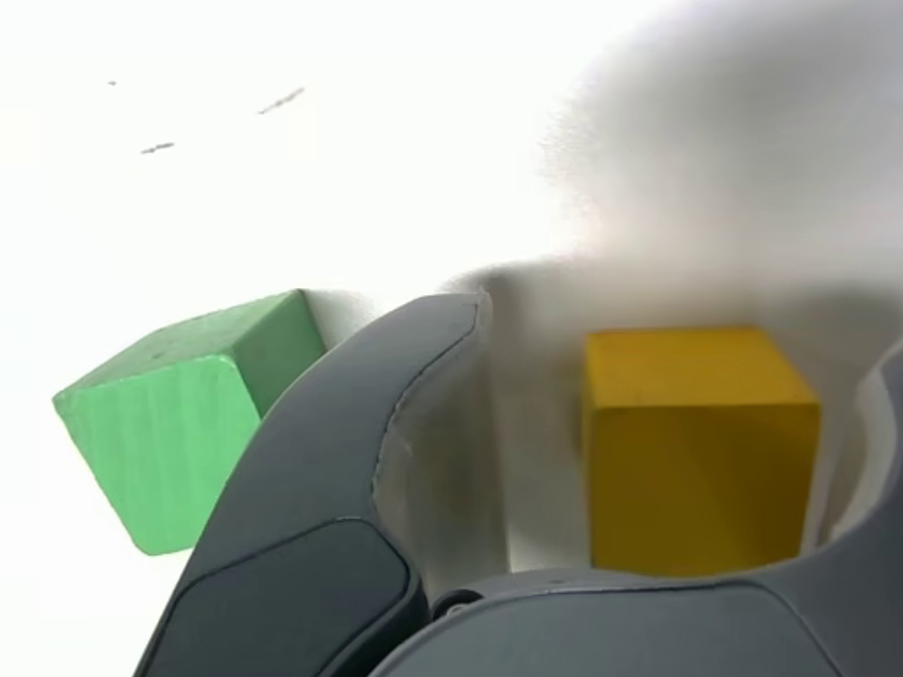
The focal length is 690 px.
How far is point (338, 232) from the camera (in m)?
0.156
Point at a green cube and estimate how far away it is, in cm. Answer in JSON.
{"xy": [192, 417], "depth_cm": 13.2}
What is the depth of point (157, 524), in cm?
14.2
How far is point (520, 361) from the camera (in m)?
0.165
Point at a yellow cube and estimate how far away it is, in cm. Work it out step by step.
Position in the image: (699, 452)
Endpoints: (583, 451), (815, 451)
Apparent size = 815 - 583 = 232 px
Actual size ≈ 4.2 cm
Depth = focal length * actual size / apparent size = 690 * 4.2 / 232 = 12.5 cm
